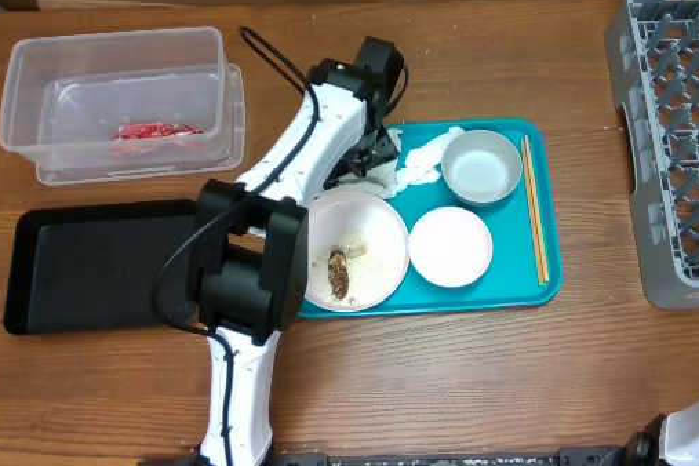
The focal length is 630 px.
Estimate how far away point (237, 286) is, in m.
0.545
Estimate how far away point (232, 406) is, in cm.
61.8
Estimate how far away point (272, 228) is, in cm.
51.8
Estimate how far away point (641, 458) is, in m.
0.698
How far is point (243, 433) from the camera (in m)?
0.637
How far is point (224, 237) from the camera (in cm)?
53.0
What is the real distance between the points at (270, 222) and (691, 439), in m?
0.461
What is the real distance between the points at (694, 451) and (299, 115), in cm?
51.4
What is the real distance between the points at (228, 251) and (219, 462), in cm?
25.3
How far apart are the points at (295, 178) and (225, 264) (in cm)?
9.7
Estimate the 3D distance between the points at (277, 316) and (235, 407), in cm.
13.9
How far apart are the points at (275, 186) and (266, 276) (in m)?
0.077
